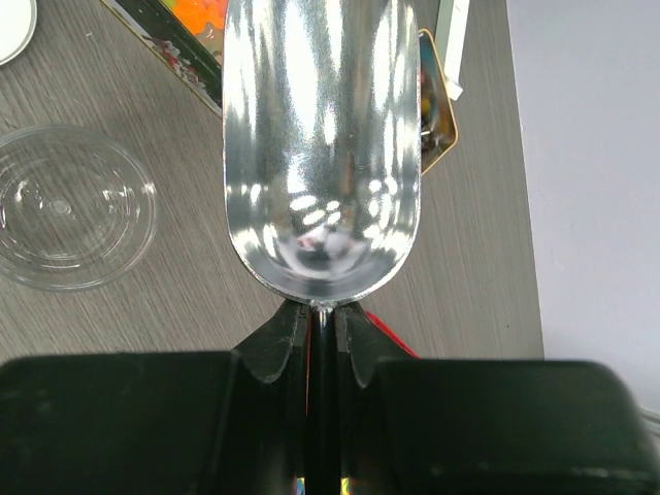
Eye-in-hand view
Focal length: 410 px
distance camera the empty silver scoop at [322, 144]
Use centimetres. approximately 11 centimetres
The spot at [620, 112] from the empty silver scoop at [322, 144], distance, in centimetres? approximately 55 centimetres
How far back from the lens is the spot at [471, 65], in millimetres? approximately 500 millimetres
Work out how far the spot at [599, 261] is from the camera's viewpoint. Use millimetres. approximately 596 millimetres
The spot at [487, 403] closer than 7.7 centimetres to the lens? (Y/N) Y
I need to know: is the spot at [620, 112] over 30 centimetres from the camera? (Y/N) Y
